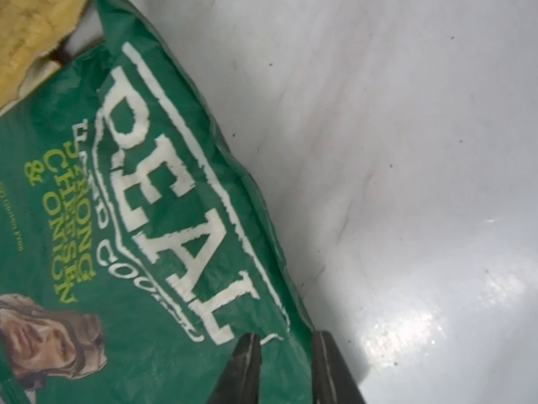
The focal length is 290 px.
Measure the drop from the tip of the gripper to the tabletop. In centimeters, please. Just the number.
3.8
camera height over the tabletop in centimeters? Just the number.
11.8
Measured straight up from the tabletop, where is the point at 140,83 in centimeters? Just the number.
2.4
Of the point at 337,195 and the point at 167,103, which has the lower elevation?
point at 337,195
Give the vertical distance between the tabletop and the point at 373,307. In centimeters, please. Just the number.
0.0
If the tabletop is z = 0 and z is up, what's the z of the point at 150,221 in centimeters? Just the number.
2.7
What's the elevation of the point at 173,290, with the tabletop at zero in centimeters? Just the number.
2.0
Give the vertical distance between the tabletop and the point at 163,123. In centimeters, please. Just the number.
2.3
